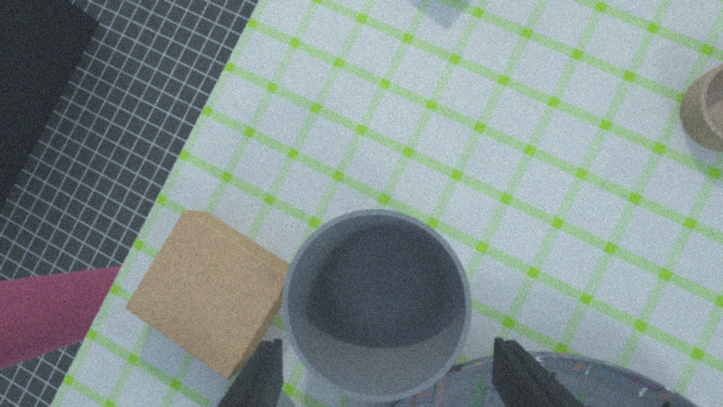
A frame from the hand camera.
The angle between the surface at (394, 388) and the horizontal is 88 deg.
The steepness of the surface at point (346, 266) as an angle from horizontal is 0 deg.
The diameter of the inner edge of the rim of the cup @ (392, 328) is 7.9 cm.
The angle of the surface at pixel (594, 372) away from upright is 53 deg.
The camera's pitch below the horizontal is 83 deg.
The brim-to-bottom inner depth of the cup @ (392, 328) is 6.1 cm.
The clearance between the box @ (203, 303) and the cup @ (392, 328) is 0.9 cm.
